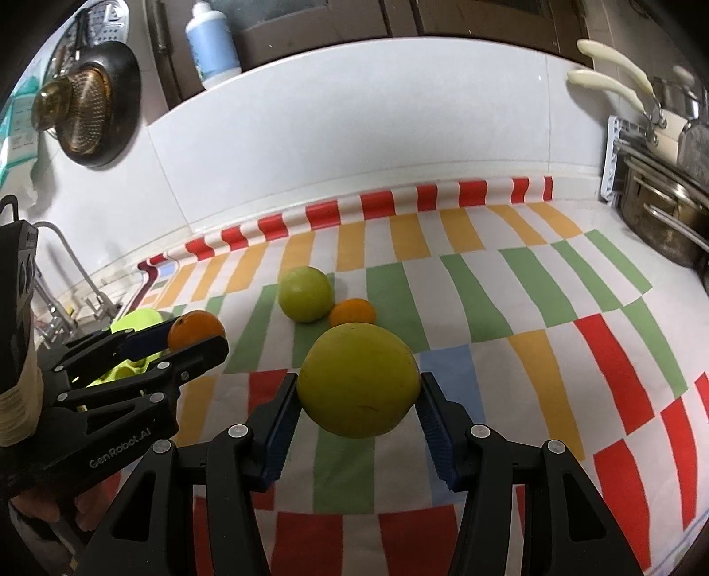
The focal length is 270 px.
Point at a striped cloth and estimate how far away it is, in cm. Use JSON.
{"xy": [545, 321], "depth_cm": 19.0}
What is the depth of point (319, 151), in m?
0.32
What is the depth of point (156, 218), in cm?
35.4
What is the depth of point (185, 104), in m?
0.24
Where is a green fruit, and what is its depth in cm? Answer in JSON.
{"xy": [358, 380], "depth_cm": 9.3}
